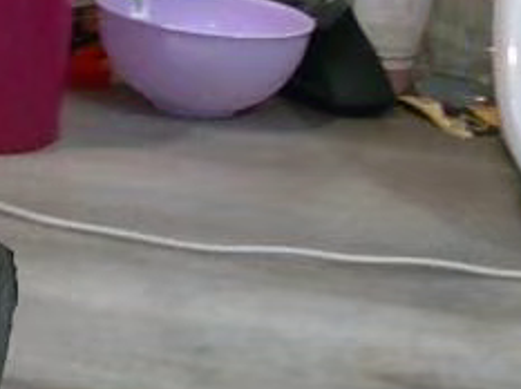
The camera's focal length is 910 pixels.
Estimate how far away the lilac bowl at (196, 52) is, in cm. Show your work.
True size ≈ 11.8 cm
Opposite edges: (103, 43), (299, 63)
Size in the image = √((299 - 103)² + (63 - 43)²) = 197 px
Distance from the camera = focal length · true size / size in the image = 910 · 11.8 / 197 = 54.5 cm
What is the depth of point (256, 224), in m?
0.42
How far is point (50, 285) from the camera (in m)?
0.35
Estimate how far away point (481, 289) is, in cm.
39.0
